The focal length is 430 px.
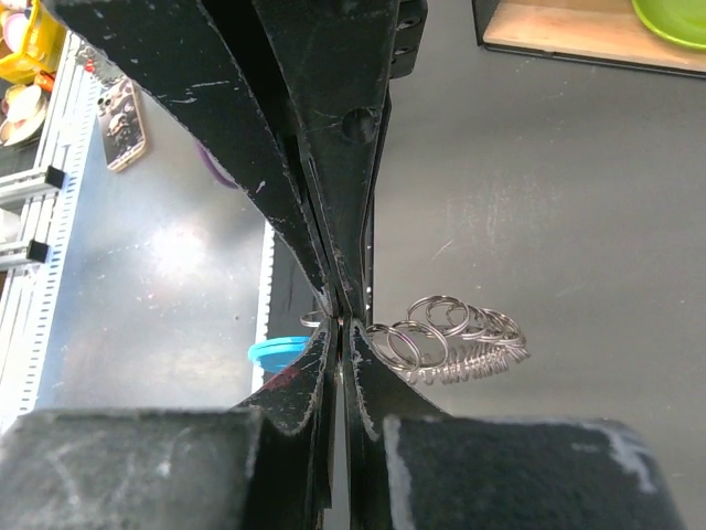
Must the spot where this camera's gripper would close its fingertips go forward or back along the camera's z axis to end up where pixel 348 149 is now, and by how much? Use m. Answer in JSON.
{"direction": "back", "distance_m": 0.054}

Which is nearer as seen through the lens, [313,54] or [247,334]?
[313,54]

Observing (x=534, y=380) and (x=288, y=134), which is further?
(x=534, y=380)

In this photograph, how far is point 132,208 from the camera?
0.590 m

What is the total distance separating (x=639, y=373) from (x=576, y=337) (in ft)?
0.165

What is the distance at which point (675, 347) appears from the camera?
0.325 metres

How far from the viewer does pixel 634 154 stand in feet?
1.218

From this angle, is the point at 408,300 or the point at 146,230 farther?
the point at 146,230

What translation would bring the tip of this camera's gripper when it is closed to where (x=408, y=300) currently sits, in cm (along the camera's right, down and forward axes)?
(5.7, 1.1, 26.7)

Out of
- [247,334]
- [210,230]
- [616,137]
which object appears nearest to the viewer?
[616,137]

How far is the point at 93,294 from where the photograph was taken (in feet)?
1.888

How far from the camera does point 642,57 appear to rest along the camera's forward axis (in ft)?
1.240

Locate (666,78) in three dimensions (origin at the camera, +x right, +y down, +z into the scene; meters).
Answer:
(0.277, -0.167, 0.377)

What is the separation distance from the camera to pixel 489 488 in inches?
1.20

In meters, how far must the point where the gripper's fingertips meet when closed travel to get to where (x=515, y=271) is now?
0.280

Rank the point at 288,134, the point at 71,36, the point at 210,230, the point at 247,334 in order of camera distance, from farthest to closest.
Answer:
the point at 71,36, the point at 210,230, the point at 247,334, the point at 288,134

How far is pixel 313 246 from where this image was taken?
119mm

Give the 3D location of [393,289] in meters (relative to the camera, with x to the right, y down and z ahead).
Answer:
(0.040, 0.021, 0.425)

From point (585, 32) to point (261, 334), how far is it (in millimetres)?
435

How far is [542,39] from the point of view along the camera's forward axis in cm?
41.9

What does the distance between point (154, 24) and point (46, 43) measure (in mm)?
2804

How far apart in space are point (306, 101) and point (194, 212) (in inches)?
19.79

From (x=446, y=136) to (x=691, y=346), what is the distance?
0.917ft

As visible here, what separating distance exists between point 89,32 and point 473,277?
37.0cm

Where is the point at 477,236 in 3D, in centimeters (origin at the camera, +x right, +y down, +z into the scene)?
(11.7, -3.0, 40.6)

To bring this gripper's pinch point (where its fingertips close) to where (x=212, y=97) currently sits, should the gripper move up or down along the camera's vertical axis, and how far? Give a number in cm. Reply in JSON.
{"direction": "up", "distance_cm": 5.1}

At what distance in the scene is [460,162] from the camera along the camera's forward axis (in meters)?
0.431
